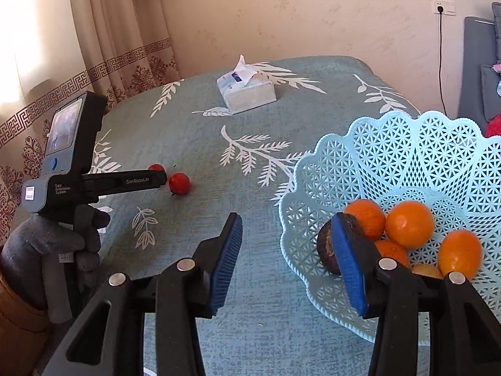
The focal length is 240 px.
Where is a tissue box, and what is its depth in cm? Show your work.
Location: (240, 94)
Opposite edges: (222, 96), (269, 80)
Size in pixels = √((269 − 222)² + (96 − 80)²) = 50 px
Real size ≈ 8.9 cm
Distance from the camera = focal length × real size ÷ size in pixels = 240 × 8.9 ÷ 50 = 42.7 cm
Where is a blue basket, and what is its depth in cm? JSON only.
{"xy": [433, 159], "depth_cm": 21.0}
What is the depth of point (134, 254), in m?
0.203
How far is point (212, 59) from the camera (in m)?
1.148
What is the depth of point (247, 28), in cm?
106.7
